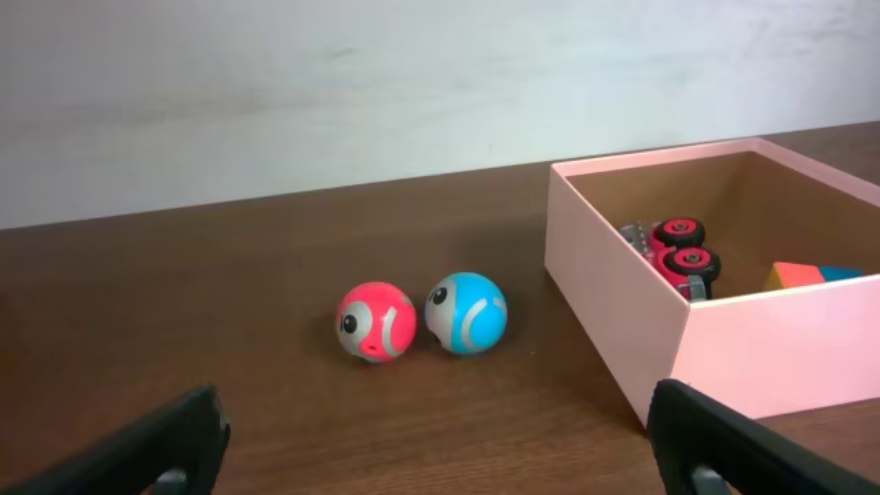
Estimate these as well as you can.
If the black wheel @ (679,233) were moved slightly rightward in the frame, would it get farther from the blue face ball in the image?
yes
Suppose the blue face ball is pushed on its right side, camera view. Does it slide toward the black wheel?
no
